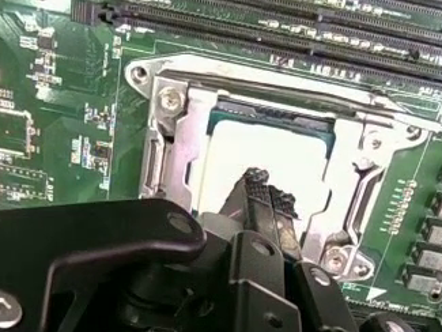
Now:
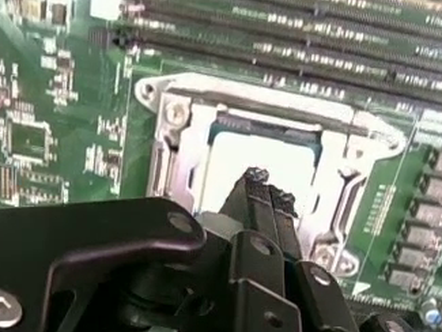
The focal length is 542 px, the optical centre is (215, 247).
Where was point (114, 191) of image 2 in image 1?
[104, 186]
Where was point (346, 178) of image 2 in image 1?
[361, 172]
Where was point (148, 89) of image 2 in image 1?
[140, 72]
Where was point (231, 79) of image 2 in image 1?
[234, 61]
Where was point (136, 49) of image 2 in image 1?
[126, 26]
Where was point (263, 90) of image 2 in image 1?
[268, 73]
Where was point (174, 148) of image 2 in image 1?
[170, 139]
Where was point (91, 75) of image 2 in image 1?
[76, 56]
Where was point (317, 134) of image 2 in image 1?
[329, 122]
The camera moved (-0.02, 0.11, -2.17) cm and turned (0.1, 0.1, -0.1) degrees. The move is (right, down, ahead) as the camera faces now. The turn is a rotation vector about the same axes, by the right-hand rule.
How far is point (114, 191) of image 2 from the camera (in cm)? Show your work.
In image 1: (104, 186)
Lens distortion: small
Corrected for the turn = (104, 186) rotated by (-0.1, -0.1, 0.1) degrees = (103, 187)
Parallax in x = 103 − 114 = -11 px
Pixels from centre = 103 − 215 = -112 px
Depth = (focal length × move right − pixels from centre × move ahead) / parallax = (542 × (-0.02) − (-112) × (-2.17)) / (-11) = (-10.84 − 243.04) / (-11) = -253.88 / (-11) = 23.1 cm
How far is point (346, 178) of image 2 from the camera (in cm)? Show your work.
In image 1: (361, 172)
Lens distortion: small
Corrected for the turn = (361, 172) rotated by (-0.1, -0.1, 0.1) degrees = (360, 173)
Parallax in x = 360 − 346 = 14 px
Pixels from centre = 360 − 215 = 145 px
Depth = (focal length × move right − pixels from centre × move ahead) / parallax = (542 × (-0.02) − 145 × (-2.17)) / 14 = (-10.84 − (-314.65)) / 14 = 303.81 / 14 = 21.7 cm
